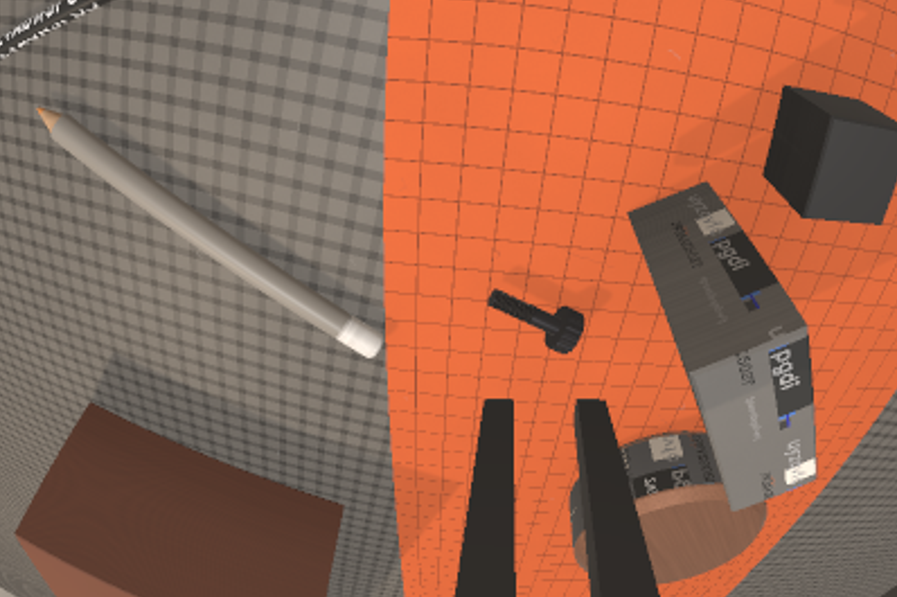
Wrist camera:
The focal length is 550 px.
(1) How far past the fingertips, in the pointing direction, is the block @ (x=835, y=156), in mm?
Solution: roughly 32 mm
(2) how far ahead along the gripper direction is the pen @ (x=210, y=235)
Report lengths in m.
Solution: roughly 0.051 m
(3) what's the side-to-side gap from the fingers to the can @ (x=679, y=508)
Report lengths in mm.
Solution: 55 mm right
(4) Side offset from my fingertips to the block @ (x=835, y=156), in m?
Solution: 0.072 m right
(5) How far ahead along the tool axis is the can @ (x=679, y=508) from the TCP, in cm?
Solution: roughly 2.2 cm
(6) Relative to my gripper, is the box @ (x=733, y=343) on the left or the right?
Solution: right
